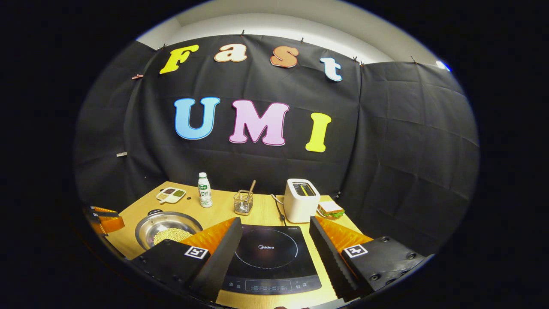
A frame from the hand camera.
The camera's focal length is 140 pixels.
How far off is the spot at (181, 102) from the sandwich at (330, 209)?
About 47.2 inches.
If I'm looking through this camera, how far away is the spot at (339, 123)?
About 38.5 inches.
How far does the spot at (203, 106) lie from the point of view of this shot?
About 30.4 inches.
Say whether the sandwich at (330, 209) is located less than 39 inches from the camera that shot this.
Yes.
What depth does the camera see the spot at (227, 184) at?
About 37.4 inches.
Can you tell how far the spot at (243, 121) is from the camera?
About 33.8 inches.
